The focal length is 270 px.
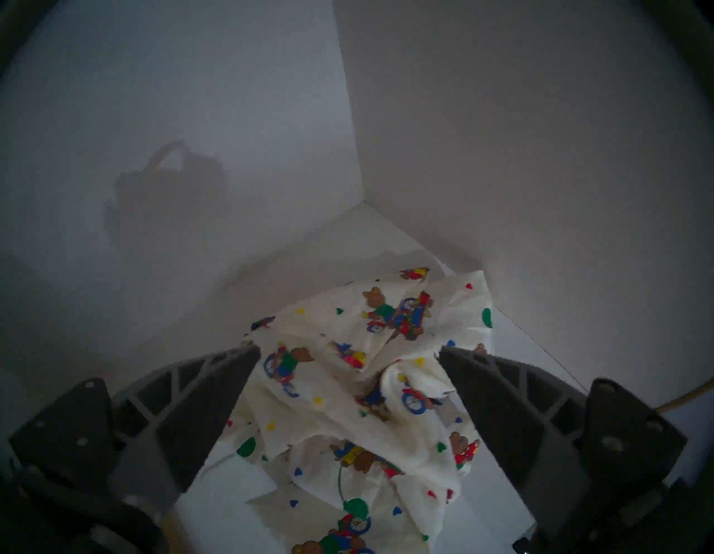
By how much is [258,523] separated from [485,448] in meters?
0.27

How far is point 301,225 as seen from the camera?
1.557 ft

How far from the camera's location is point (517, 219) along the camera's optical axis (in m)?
0.26

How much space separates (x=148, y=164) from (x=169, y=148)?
0.100 feet

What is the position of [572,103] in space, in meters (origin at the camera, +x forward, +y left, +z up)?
(0.155, -0.154, 0.119)

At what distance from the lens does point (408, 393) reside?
0.25 metres

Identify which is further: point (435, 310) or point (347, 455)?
point (435, 310)

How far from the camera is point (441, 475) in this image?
212 mm

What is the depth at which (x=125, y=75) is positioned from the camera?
0.667 feet

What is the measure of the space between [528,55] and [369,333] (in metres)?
0.29

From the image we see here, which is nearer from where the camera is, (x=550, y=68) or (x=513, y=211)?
(x=550, y=68)

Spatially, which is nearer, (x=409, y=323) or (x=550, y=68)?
(x=550, y=68)

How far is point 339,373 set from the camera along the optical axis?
0.861 ft

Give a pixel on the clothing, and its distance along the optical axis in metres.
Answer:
(366, 391), 0.255 metres

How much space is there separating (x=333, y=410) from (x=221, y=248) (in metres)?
0.30

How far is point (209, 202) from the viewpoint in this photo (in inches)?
13.83

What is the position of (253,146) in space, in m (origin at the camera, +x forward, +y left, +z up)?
(0.339, 0.129, 0.165)

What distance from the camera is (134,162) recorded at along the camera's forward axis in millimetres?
263
